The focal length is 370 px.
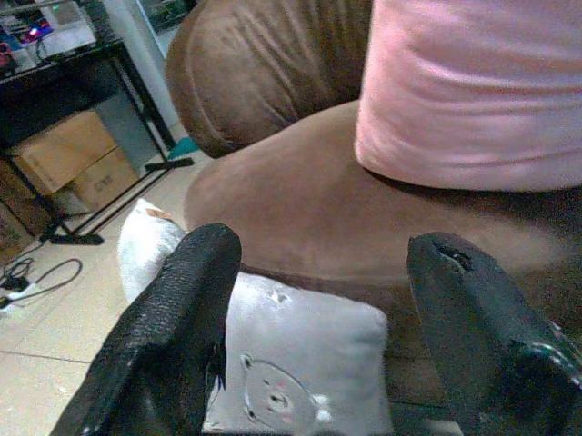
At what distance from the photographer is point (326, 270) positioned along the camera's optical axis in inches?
16.64

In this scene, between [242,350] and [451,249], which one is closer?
[451,249]

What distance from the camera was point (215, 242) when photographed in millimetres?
86

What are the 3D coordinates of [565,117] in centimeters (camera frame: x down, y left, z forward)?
(-8.2, -22.1, 29.8)

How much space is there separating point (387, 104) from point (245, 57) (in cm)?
48.0

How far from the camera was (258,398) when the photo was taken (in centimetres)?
35.4

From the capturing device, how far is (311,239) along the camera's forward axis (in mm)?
437

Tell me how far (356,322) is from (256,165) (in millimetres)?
343

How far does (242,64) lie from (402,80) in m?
0.49

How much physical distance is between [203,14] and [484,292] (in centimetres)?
81.5

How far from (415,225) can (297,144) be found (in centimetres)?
27.5

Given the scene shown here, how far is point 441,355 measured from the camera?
0.08 meters

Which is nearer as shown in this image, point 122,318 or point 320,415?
point 122,318

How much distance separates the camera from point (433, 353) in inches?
3.40

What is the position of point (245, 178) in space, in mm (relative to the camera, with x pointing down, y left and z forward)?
(-62, 76, 579)

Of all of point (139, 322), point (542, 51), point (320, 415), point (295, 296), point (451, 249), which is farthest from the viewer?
point (295, 296)

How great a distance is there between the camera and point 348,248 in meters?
0.41

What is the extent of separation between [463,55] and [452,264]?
0.27 meters

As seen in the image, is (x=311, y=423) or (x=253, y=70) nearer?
(x=311, y=423)

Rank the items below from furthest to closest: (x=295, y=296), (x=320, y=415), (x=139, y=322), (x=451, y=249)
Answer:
(x=295, y=296) → (x=320, y=415) → (x=451, y=249) → (x=139, y=322)

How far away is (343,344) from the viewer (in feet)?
1.05

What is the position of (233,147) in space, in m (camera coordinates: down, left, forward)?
(-0.147, 0.125, 0.769)

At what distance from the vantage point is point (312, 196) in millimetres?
474
